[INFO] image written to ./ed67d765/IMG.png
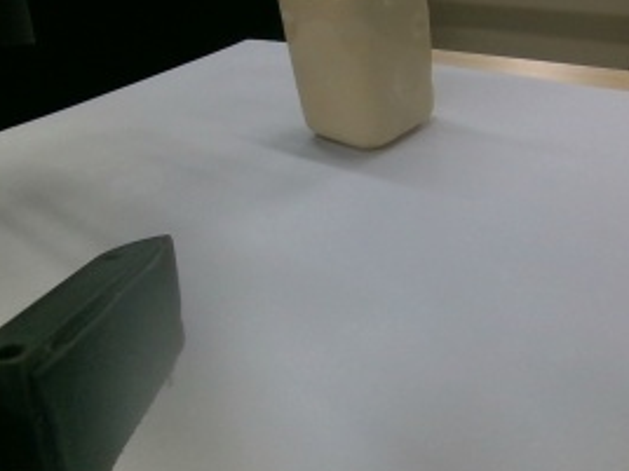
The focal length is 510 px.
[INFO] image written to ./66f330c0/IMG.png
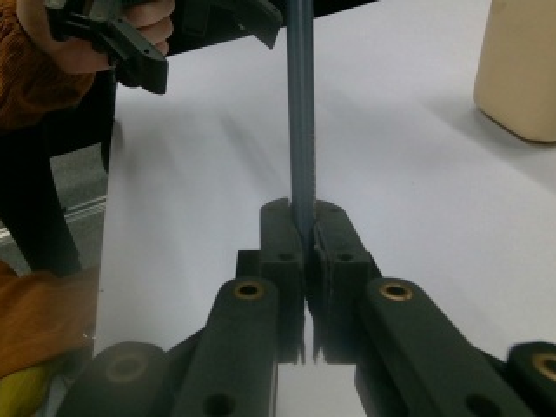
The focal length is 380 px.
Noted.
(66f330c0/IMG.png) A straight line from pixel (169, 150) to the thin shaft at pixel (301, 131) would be 29.0cm long.
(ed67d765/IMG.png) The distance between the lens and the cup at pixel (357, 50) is 31.9cm.
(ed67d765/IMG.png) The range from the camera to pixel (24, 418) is 6.1cm.
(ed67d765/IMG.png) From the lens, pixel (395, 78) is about 34.0cm away.
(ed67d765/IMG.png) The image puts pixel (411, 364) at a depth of 20.7cm.
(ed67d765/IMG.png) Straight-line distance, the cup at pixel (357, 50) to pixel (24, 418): 29.9cm.
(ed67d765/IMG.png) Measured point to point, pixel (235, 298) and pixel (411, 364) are 10.0cm apart.
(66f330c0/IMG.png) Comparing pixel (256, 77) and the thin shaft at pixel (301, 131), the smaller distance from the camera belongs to the thin shaft at pixel (301, 131).
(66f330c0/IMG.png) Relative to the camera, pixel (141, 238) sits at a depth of 27.1cm.
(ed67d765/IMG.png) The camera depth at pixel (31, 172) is 45.2cm.
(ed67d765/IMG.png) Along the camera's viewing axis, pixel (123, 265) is 8.2cm out.
